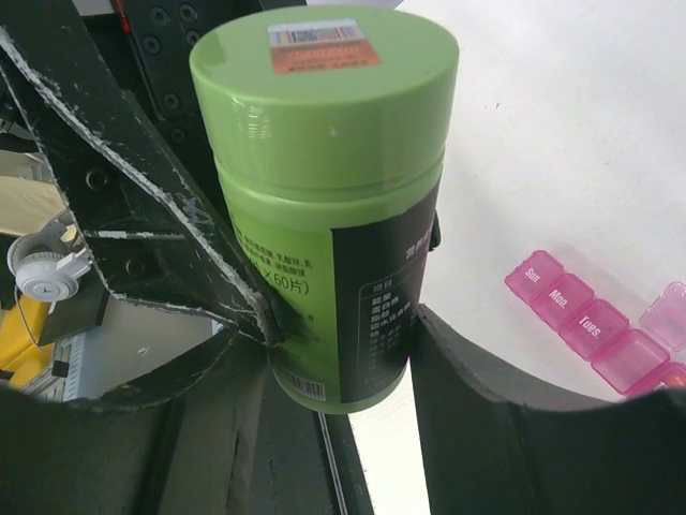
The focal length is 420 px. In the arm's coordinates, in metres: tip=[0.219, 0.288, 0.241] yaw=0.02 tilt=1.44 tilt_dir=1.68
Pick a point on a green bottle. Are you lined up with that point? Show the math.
Green bottle: at (327, 99)
Spot straight below the gripper: (340, 312)
Gap right in the image: about 0.054 m, after correcting for the viewing angle (in raw pixels, the point is left of the landing spot)
Gap up in the image: about -0.008 m, after correcting for the viewing angle (in raw pixels, the point is above the landing spot)
Image right, in the arm's axes = (cos(yaw), sin(yaw)) = (cos(0.02), sin(0.02)) = (1.000, 0.020)
Image up, in the arm's axes = (-sin(yaw), cos(yaw)) = (-0.020, 1.000)
Move = gap right * image right + gap up * image up = 0.054 * (1.000, 0.020) + (-0.008) * (-0.020, 1.000) = (0.054, -0.007) m
New position = tip + move = (0.219, 0.288) + (0.054, -0.007) = (0.273, 0.281) m
Length of the move = sqrt(0.054^2 + (-0.007)^2) = 0.054 m
Lined up (within 0.02 m)? 0.054 >= 0.02, so no
